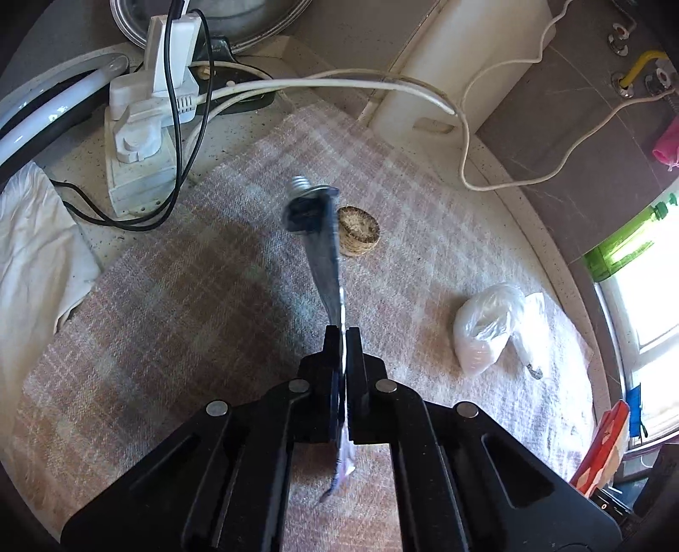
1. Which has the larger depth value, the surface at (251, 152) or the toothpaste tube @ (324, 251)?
the surface at (251, 152)
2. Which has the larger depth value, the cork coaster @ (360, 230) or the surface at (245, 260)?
the cork coaster @ (360, 230)
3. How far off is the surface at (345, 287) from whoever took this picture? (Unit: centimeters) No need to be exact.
17 cm
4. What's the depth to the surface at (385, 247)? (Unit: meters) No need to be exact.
0.21 m
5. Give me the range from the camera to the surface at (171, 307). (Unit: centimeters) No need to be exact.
12 cm
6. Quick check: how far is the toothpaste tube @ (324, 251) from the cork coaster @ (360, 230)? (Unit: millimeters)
64 mm
